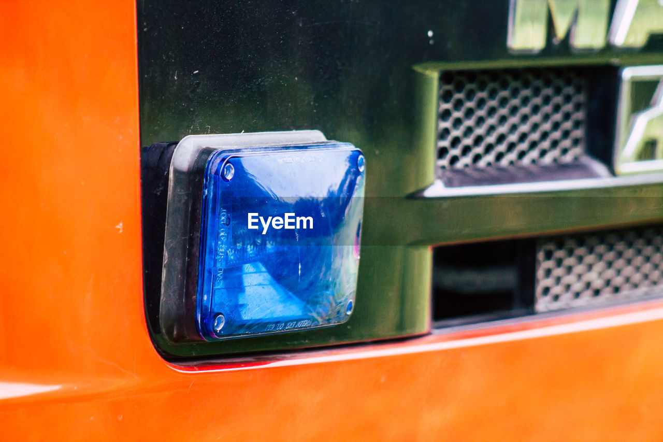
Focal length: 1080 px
Along the optical axis, the spot at (537, 121) lies beyond the blue plastic lens cover at (279, 239) by 20.7 cm.
Along the optical axis, the spot at (596, 331) lies beyond the spot at (201, 86) by 22.9 cm.
The estimated depth of the perforated metal grille at (510, 117) from the camera is 113.6 cm.
